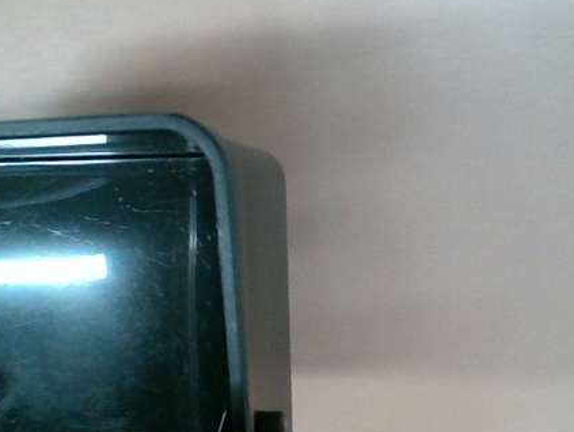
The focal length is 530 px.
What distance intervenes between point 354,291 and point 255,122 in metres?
0.151

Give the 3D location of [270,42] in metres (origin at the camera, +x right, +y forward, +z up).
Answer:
(-0.011, 0.361, 0.116)

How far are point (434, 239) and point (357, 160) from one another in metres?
0.082

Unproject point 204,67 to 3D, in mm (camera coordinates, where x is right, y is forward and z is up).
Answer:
(-58, 375, 104)

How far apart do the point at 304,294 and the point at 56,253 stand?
228 mm

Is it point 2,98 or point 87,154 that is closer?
point 87,154

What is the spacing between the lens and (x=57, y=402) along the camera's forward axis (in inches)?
9.65

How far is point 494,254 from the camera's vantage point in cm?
38.4

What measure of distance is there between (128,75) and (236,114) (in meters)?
0.084

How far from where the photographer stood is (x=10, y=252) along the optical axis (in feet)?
0.774

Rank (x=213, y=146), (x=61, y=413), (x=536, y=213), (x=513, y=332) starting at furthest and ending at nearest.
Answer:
(x=513, y=332), (x=536, y=213), (x=61, y=413), (x=213, y=146)

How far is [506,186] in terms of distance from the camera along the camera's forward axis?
36.5 centimetres

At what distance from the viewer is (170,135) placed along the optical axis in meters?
0.136

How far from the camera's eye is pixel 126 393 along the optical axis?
0.239 meters

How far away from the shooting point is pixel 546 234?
37.2 cm

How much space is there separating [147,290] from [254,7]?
0.707 feet

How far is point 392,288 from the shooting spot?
0.407m

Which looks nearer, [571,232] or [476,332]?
[571,232]

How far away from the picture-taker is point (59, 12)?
37.9 cm

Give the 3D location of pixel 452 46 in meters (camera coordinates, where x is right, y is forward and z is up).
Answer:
(0.106, 0.342, 0.108)

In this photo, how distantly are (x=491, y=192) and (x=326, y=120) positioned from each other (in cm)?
12.7

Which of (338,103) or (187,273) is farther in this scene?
(338,103)

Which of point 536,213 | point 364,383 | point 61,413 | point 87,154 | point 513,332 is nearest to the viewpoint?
point 87,154
